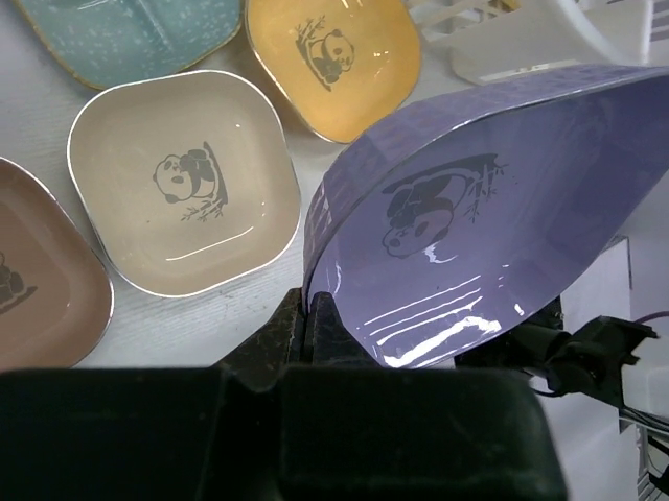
Operator: depth of the cream plate at <182, 182>
Robot: ~30.8 centimeters
Operator: depth of the lavender plate at <469, 240>
Robot: ~19.2 centimeters
Operator: depth of the spot at pixel <116, 145>
Robot: ~28.4 centimeters
Operator: depth of the spot at pixel <128, 289>
Robot: ~29.9 centimeters
Operator: depth of the spot at pixel <530, 267>
Robot: ~20.1 centimeters
Operator: depth of the spot at pixel <638, 257>
Robot: ~64.0 centimeters
